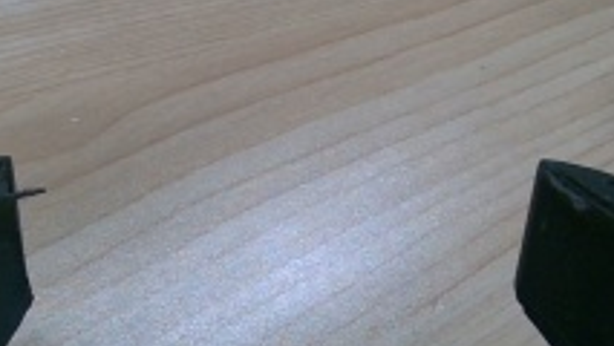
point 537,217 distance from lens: 10.3 cm
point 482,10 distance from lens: 21.6 cm
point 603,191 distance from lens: 9.2 cm
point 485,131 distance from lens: 18.2 cm
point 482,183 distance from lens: 16.9 cm
